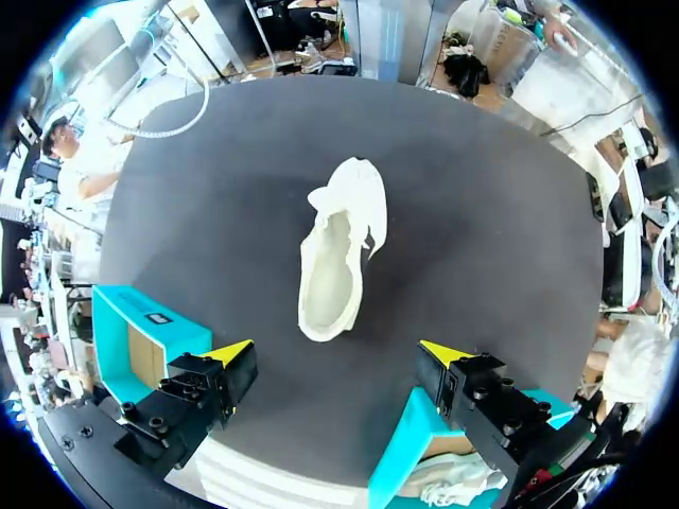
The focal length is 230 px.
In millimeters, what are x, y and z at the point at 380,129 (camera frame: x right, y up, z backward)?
(86, 261, -392)

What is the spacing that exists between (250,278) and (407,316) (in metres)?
0.289

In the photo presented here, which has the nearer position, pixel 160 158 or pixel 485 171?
pixel 485 171

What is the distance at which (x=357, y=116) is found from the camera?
0.400 meters

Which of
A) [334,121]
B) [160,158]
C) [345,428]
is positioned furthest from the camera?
[160,158]

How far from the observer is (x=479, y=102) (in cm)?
112.2

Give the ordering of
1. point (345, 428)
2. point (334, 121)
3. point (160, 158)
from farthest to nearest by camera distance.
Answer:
point (160, 158) → point (334, 121) → point (345, 428)

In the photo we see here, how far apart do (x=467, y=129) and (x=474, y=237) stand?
248mm

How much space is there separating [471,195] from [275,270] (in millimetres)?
395

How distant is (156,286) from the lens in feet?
1.392

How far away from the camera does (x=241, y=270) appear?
1.309ft

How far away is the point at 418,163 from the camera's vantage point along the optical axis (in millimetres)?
378

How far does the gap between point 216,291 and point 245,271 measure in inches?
3.15

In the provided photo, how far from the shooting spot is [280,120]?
0.418 m

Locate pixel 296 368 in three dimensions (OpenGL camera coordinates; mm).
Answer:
(-75, -199, -373)

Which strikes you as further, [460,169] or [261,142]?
[261,142]

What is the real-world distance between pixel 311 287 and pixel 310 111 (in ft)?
1.245

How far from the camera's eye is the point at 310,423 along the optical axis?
36.0 cm

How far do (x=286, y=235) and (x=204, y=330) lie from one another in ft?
0.866

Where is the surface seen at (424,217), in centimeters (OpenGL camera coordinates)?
(15.4, 7.4, -36.9)

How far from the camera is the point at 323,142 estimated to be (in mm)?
402

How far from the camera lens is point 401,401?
0.345 m

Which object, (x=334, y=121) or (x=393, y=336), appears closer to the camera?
(x=393, y=336)
